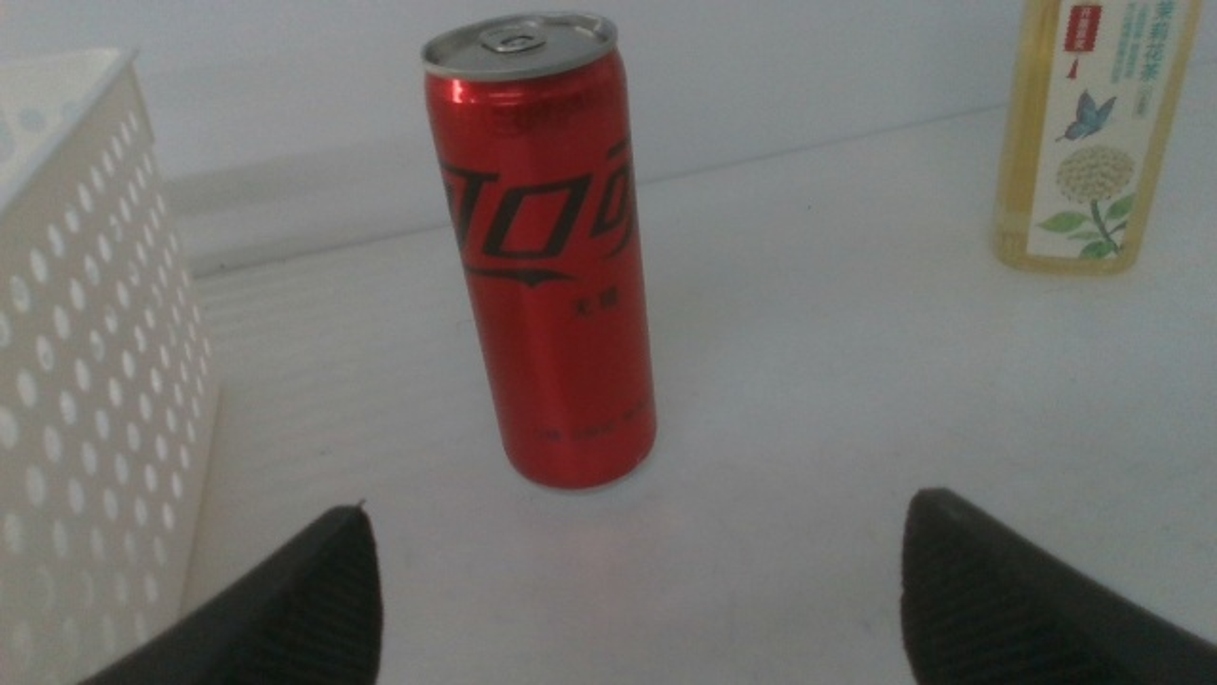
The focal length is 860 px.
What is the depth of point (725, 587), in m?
0.263
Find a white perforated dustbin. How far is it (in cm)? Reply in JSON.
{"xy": [86, 381], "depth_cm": 22.9}
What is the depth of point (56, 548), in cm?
19.8
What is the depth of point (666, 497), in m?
0.299
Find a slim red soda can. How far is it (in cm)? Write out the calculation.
Position in the image: (548, 248)
Edge pixels: (462, 264), (637, 239)
Size in pixels = √((637 − 462)² + (264 − 239)²) = 177 px
Real size ≈ 5.1 cm
Depth = focal length × real size ÷ size in pixels = 860 × 5.1 ÷ 177 = 24.8 cm
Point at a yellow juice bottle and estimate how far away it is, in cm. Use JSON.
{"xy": [1100, 132], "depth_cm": 34.7}
